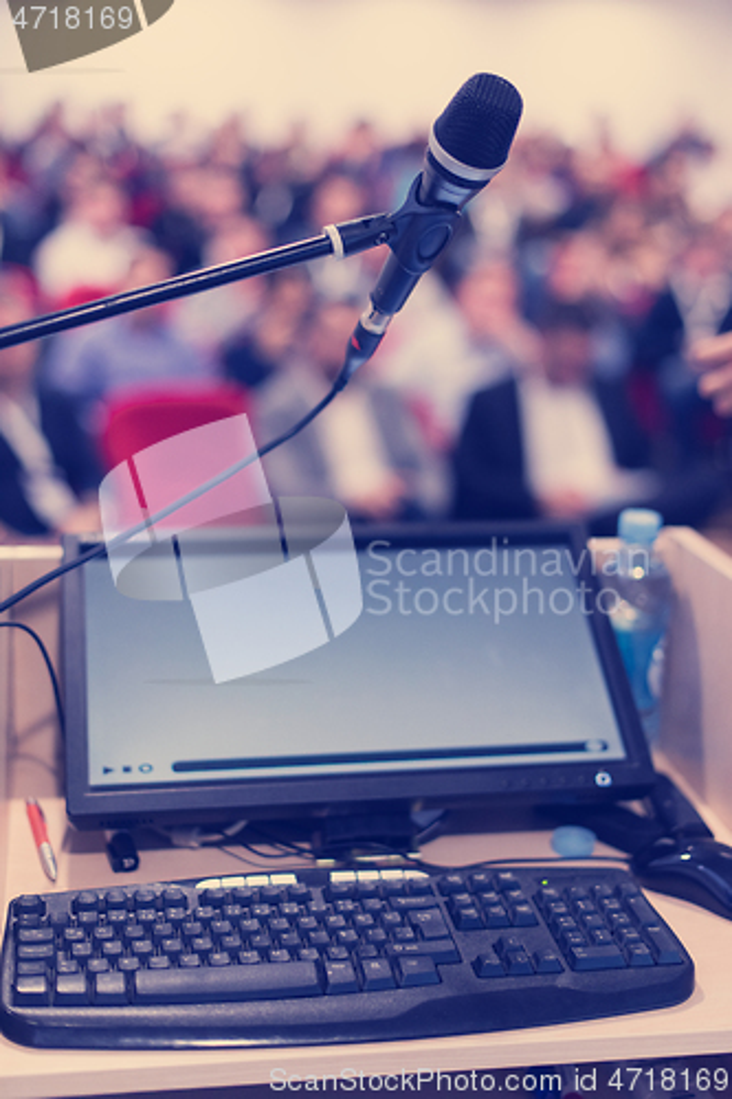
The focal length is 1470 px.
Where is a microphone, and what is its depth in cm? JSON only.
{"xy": [440, 198], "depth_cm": 84.7}
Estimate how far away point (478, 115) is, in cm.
83.0
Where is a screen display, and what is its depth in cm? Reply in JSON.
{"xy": [361, 682], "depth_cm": 109.6}
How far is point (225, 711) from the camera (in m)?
1.072
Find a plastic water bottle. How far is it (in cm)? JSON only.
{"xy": [642, 612], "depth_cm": 121.5}
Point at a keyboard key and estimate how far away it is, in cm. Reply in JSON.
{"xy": [225, 983], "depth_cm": 90.3}
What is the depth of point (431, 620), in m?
1.123
